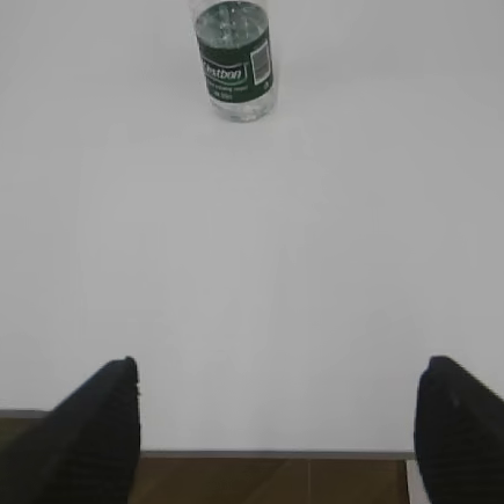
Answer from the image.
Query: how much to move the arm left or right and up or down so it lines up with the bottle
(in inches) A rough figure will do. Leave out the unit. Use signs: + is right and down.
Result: -1, -2
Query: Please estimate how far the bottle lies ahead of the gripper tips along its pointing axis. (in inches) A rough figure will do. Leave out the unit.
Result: 14
